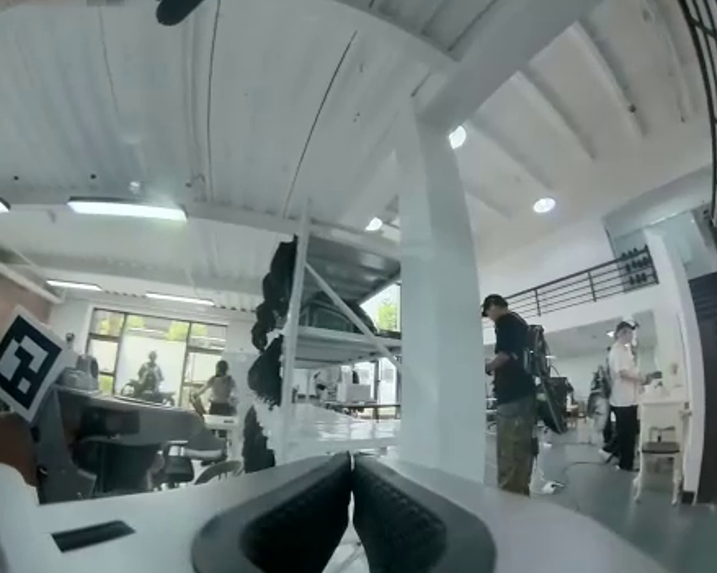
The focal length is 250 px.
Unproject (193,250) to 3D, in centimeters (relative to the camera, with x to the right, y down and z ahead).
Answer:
(-219.3, -54.1, 295.9)

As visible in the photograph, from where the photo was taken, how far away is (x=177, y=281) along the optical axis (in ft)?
11.463

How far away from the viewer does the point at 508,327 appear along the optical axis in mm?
1696

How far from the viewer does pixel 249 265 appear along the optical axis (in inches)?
133.19

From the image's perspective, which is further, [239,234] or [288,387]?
[239,234]

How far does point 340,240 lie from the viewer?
1.096 meters

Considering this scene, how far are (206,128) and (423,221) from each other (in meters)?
1.681

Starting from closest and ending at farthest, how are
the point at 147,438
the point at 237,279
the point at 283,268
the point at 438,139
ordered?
the point at 147,438, the point at 283,268, the point at 438,139, the point at 237,279

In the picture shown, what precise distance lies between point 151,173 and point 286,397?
2.362 meters

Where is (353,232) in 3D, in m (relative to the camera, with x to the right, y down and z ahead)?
(-0.022, -0.246, 1.121)

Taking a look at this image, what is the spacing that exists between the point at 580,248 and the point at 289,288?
705.7cm

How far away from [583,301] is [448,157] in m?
6.014

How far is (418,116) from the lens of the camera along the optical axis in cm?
127.5

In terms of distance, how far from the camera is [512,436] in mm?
1375

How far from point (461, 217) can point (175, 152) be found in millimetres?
2130

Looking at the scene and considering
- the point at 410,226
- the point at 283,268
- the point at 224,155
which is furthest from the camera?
the point at 224,155

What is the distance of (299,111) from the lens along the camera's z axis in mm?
1479

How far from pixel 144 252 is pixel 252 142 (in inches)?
104.01

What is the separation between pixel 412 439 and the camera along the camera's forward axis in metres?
0.758

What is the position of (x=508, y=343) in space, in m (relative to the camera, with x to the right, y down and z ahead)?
(1.129, 0.398, 1.640)

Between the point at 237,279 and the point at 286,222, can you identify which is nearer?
the point at 286,222

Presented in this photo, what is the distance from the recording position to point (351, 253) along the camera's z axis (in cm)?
120.9
